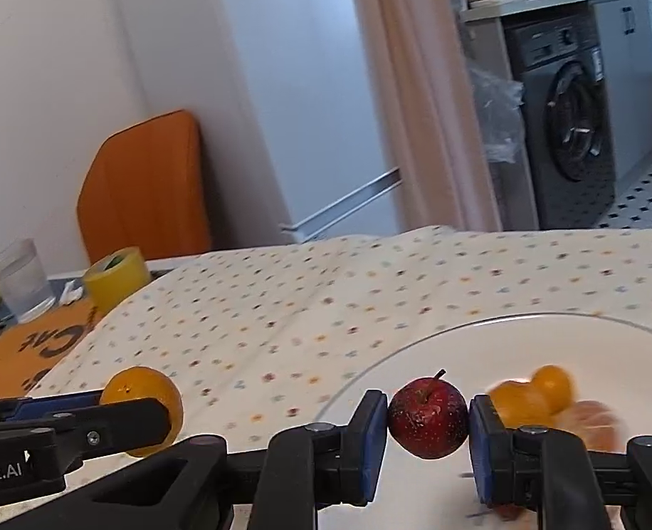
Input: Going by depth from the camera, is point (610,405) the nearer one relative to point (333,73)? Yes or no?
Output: Yes
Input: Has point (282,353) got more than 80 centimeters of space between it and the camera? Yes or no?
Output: No
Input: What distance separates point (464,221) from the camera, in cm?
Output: 131.1 centimeters
